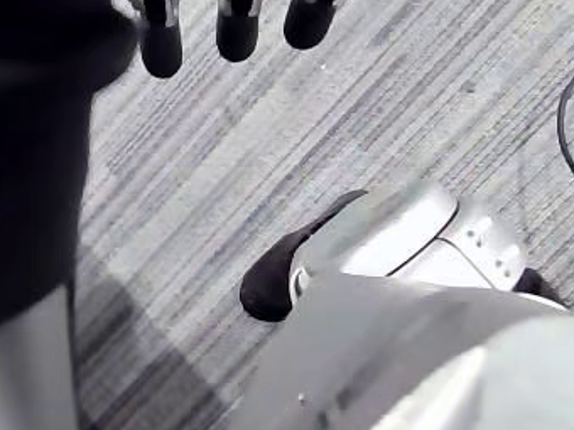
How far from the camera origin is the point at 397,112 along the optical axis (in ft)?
2.040

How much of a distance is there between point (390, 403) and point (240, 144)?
511mm

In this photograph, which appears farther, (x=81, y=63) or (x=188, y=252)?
(x=188, y=252)

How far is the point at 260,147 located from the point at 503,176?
265mm

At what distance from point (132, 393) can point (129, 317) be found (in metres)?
0.090

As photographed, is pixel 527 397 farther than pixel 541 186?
No

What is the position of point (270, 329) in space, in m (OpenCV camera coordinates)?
(-0.022, 0.134, 0.629)

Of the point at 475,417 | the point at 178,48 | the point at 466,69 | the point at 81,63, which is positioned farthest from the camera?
the point at 466,69

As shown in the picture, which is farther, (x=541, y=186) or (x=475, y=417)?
(x=541, y=186)

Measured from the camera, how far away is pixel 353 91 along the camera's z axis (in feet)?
2.045

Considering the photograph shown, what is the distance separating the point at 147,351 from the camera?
63.0cm

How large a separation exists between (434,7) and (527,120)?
16.1 centimetres

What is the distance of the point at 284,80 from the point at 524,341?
53.0 cm

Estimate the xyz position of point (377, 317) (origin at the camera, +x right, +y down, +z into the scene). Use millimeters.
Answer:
(30, 36, 196)

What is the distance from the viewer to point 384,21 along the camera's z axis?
61.9cm

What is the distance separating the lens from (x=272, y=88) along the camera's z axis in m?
0.626

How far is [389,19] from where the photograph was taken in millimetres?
619

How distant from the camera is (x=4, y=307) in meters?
0.065

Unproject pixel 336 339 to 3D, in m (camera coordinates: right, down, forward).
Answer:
(0.018, 0.048, 0.213)

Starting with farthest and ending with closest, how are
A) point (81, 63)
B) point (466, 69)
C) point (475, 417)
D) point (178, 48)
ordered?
point (466, 69) → point (178, 48) → point (475, 417) → point (81, 63)

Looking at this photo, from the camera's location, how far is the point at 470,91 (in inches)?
24.34

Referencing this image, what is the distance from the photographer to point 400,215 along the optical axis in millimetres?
359
